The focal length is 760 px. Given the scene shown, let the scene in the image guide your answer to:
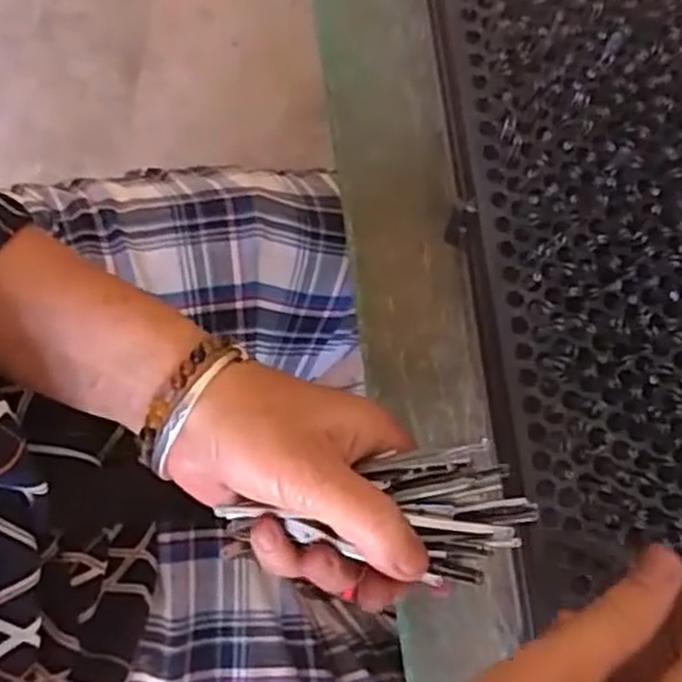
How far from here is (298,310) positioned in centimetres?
47.8

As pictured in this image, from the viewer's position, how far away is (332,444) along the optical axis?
0.965ft

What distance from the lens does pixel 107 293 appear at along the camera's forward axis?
0.298 m

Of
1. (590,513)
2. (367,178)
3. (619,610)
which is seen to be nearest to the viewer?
(619,610)

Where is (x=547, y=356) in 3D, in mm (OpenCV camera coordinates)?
(91, 6, 331)

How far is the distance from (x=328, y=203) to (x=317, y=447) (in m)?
0.242

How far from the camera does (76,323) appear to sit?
29.6 centimetres

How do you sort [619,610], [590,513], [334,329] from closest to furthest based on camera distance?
[619,610] → [590,513] → [334,329]

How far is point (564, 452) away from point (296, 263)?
0.706 feet

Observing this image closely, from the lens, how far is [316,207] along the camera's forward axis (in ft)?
1.602

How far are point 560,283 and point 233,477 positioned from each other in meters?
0.165

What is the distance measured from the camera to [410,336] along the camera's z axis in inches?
15.79

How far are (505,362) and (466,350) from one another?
0.065 metres

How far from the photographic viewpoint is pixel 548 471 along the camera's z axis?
1.071 feet

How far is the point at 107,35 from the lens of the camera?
3.660 ft

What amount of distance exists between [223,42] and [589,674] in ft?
3.436

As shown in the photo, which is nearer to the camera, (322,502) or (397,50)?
(322,502)

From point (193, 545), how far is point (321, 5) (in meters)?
0.311

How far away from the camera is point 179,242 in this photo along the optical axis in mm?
444

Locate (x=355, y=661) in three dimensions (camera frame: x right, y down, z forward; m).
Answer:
(0.009, 0.181, 0.446)

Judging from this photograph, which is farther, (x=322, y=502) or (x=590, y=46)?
(x=590, y=46)

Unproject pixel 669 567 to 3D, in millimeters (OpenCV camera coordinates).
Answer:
(109, 74, 250)

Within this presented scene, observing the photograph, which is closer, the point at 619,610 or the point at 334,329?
the point at 619,610
